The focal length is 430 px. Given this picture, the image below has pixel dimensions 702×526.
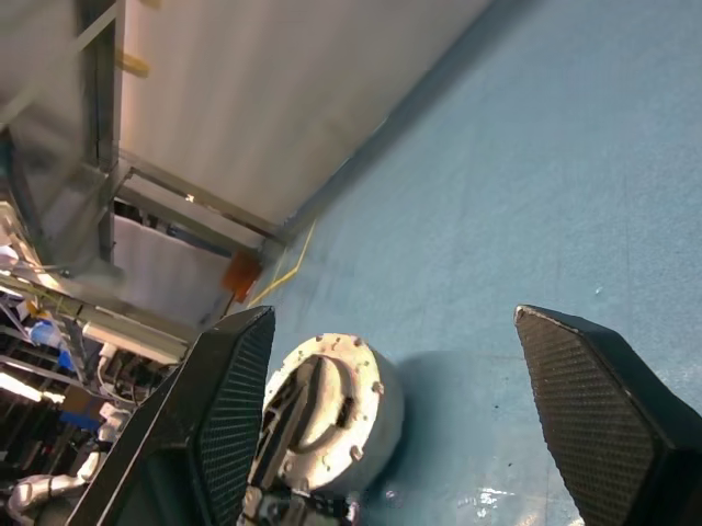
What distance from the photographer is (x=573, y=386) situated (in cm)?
7.9

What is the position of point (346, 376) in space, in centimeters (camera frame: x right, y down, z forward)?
(0.1, 7.2, 28.2)

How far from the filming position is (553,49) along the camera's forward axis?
1.069 feet

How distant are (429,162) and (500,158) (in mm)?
131

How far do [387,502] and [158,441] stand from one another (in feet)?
0.771

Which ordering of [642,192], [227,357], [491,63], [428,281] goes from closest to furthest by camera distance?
[227,357]
[642,192]
[428,281]
[491,63]

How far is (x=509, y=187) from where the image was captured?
0.297 m

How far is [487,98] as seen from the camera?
39.3 centimetres

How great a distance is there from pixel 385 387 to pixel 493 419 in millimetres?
68

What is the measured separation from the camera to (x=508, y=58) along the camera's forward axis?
15.39 inches

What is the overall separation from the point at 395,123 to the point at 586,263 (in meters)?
0.490

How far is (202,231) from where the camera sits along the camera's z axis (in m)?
1.204

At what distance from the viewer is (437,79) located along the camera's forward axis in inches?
21.85

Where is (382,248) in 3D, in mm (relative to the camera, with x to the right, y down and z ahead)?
(41, -18, 463)

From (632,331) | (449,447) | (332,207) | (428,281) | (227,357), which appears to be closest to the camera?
(227,357)

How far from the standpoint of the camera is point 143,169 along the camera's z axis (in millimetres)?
1023

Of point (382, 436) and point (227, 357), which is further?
point (382, 436)

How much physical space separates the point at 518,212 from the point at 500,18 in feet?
0.962

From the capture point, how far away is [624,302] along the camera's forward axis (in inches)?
7.26

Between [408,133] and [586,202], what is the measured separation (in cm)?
36.2

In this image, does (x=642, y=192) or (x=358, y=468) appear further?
(x=358, y=468)

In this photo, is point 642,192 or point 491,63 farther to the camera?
point 491,63

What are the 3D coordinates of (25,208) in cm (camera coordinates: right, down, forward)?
(-54.7, -9.8, 73.5)
